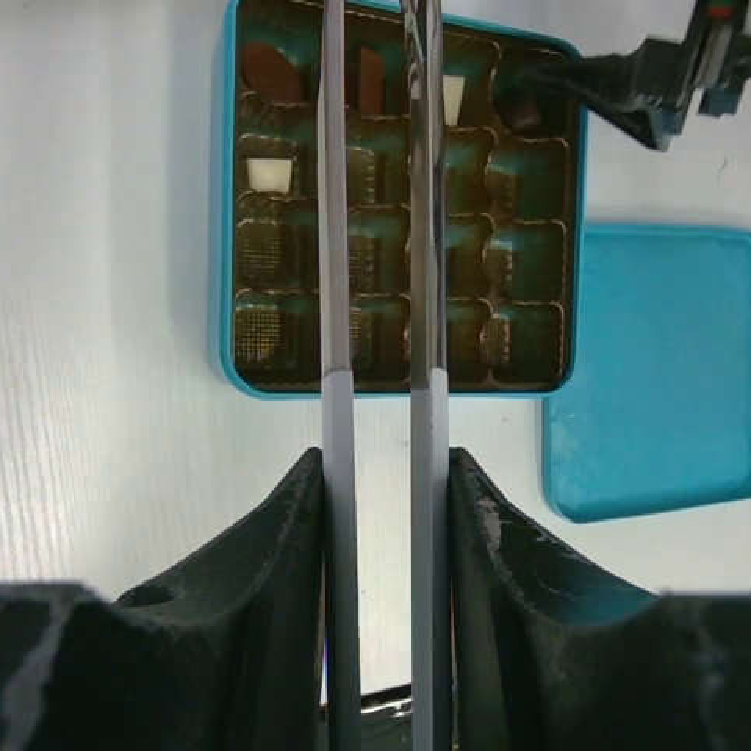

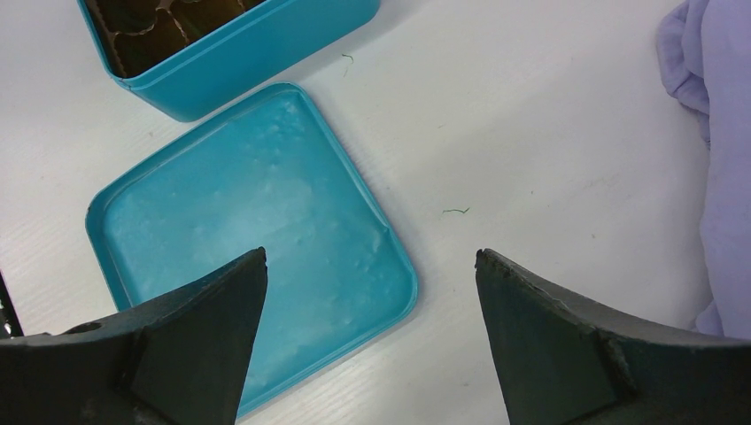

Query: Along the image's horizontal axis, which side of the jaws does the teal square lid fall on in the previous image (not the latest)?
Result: Right
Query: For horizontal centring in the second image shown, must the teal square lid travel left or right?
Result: Right
